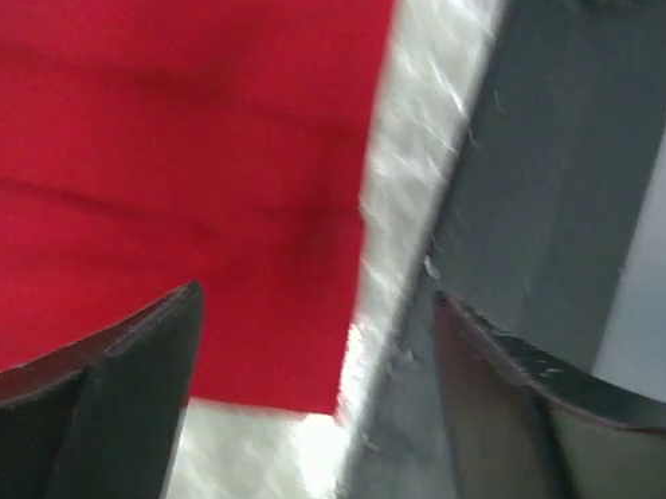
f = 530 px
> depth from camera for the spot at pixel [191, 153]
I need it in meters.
0.286 m
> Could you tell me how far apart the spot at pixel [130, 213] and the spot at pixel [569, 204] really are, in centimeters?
25.1 cm
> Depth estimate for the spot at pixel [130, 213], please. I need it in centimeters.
28.2 cm
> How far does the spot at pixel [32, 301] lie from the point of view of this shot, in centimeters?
27.7 cm
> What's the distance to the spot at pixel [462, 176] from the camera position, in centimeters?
30.5 cm
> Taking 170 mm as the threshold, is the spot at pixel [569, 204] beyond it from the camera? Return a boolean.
True
